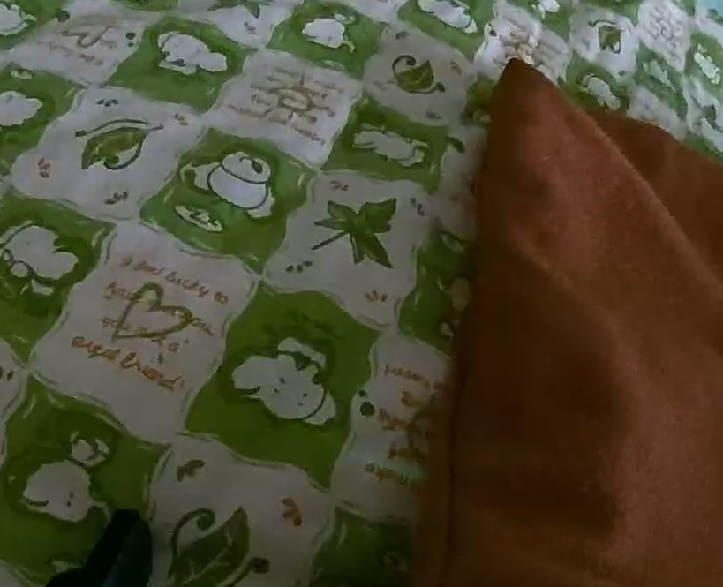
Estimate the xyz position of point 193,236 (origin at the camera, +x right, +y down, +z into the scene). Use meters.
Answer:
(-0.043, -0.016, 0.138)

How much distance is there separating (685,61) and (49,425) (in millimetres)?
358

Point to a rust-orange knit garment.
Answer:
(636,389)

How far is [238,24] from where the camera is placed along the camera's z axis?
0.620ft

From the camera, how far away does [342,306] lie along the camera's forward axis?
142mm

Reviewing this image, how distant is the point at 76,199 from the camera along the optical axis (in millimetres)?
133

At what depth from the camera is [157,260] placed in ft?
0.431

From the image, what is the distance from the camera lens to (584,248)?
155 mm

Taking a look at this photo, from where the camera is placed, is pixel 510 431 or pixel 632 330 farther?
pixel 632 330

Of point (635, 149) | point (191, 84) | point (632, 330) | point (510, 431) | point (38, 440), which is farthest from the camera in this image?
point (635, 149)

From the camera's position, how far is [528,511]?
0.107 m

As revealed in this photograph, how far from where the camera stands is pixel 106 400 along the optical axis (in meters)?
0.110

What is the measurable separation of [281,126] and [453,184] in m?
0.059

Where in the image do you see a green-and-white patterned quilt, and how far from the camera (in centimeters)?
[36, 283], 11.7 centimeters

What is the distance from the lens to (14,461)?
9.6 cm

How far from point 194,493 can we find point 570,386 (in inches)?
3.52

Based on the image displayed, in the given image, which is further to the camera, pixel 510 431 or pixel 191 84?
pixel 191 84

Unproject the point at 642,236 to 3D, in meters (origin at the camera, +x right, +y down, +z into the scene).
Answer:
(0.095, -0.022, 0.167)
